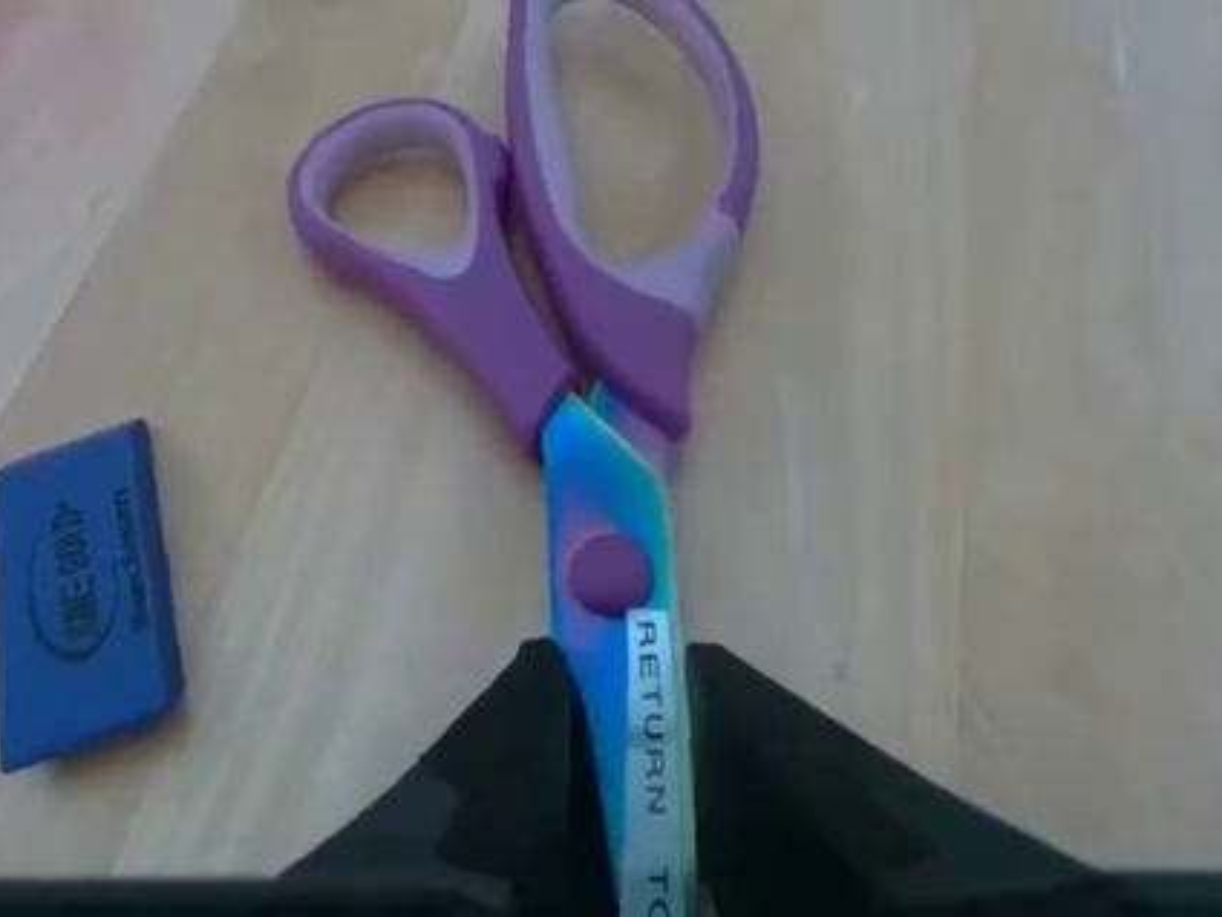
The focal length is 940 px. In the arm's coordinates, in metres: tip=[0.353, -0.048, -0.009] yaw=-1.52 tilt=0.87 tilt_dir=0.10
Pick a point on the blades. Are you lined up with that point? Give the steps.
Blades: pixel (632, 765)
Going straight down, the gripper lands at: (632, 690)
Gap right in the picture ≈ -0.001 m
Gap up in the picture ≈ -0.012 m
Picture right, in the arm's axes = (cos(yaw), sin(yaw)) = (cos(-1.52), sin(-1.52)) = (0.051, -0.999)
Picture up, in the arm's axes = (-sin(yaw), cos(yaw)) = (0.999, 0.051)
Move = gap right × picture right + gap up × picture up = -0.001 × (0.051, -0.999) + (-0.012) × (0.999, 0.051) = (-0.012, 0.000) m
Goal = tip + move = (0.353, -0.048) + (-0.012, 0.000) = (0.341, -0.048) m
Distance to move = √((-0.012)² + 0.000²) = 0.012 m
Lined up (within 0.02 m)? 0.012 < 0.02, so yes
